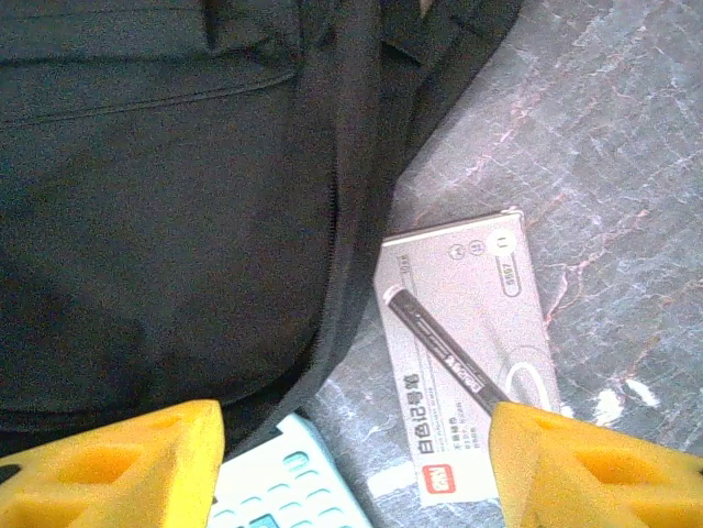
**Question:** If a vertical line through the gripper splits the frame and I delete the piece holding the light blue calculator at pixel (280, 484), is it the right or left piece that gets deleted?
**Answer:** left

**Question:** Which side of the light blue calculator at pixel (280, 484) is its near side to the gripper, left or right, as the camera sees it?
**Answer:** right

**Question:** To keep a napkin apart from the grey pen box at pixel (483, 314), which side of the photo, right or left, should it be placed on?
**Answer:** left

